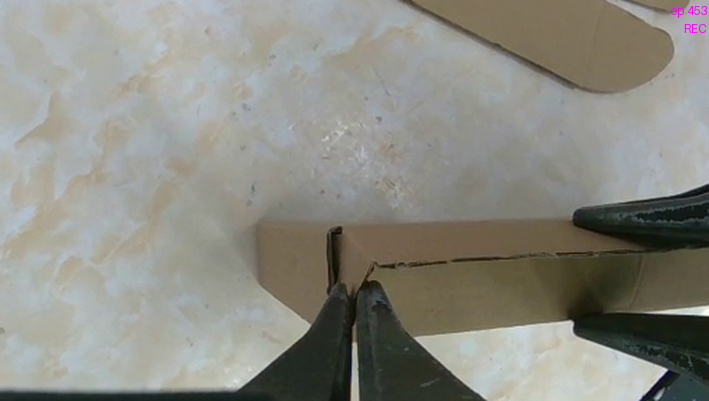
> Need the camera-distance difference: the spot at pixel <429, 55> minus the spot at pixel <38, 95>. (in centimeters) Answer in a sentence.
Seen from the camera, the spot at pixel <429, 55> lies further off than the spot at pixel <38, 95> by about 5.7 centimetres.
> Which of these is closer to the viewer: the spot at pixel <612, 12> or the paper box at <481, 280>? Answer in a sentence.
Checking the spot at pixel <612, 12> against the paper box at <481, 280>, the one with less depth is the paper box at <481, 280>.
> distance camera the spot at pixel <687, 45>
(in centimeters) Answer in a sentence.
In camera coordinates, the spot at pixel <687, 45> has a depth of 37.0 centimetres.
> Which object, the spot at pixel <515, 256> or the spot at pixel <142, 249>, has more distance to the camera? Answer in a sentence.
Depth comparison of the spot at pixel <515, 256> and the spot at pixel <142, 249>: the farther is the spot at pixel <142, 249>.
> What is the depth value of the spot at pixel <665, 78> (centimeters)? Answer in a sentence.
The camera's distance to the spot at pixel <665, 78> comes out to 36.3 centimetres.
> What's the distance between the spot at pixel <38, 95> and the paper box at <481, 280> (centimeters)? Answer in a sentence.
A string stretched from the spot at pixel <38, 95> to the paper box at <481, 280> would measure 20.8 centimetres.
